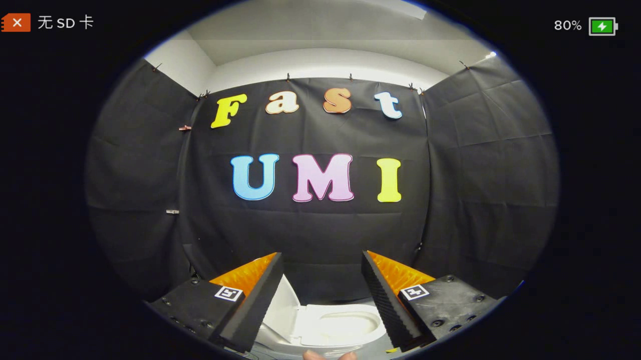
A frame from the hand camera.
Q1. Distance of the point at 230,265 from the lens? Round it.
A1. 88 cm

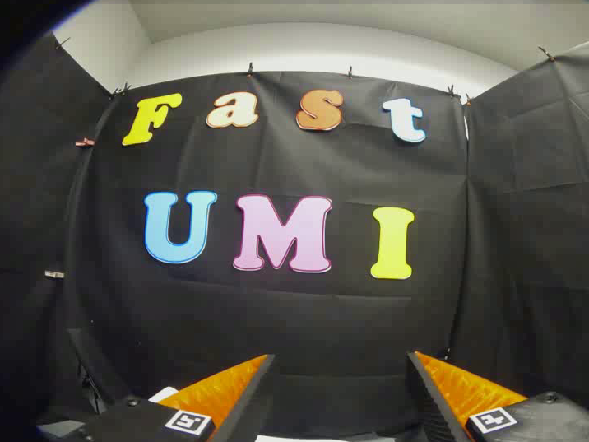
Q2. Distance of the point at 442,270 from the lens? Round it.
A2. 92 cm

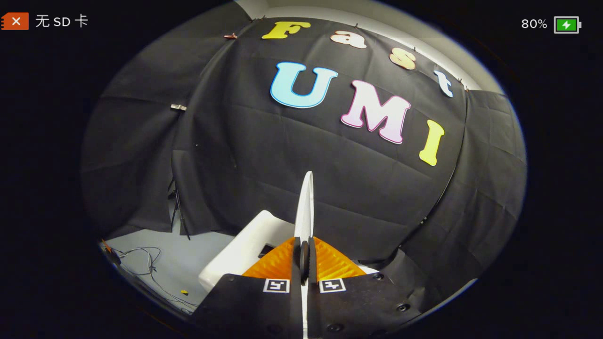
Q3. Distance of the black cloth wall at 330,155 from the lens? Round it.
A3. 73 cm

